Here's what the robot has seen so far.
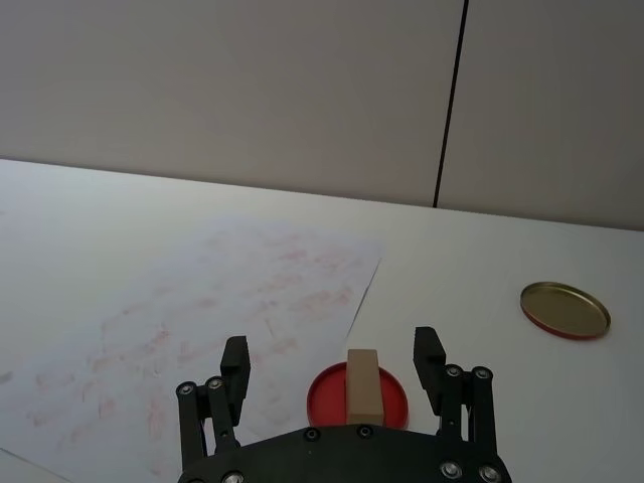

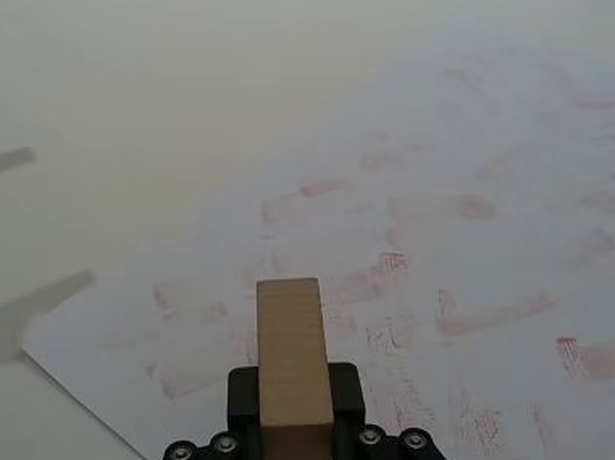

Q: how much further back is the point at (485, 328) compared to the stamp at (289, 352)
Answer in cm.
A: 4.4
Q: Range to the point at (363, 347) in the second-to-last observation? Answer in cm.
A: 30.1
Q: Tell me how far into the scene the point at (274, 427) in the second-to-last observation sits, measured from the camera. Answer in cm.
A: 24.6
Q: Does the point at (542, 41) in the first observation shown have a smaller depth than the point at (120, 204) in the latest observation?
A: No
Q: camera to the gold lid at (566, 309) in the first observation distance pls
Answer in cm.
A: 32.7
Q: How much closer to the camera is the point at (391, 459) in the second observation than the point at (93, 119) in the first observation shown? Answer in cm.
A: 40.4
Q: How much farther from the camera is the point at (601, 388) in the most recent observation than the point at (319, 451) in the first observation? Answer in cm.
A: 9.4
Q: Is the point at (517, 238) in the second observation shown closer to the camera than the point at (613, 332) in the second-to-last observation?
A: Yes
